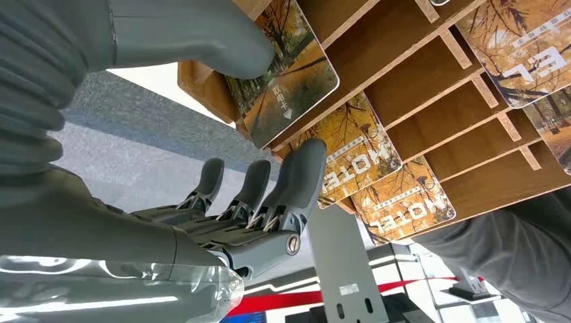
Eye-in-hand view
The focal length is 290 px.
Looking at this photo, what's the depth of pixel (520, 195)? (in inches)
Approximately 5.2 inches.
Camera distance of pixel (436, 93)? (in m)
It's about 0.123 meters away.
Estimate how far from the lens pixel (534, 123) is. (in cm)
It's roughly 12.0 centimeters from the lens.
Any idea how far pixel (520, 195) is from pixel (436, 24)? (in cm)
Estimated: 8.8 centimeters.
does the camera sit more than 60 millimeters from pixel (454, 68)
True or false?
True
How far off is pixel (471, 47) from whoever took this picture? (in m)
0.115 meters, roughly.
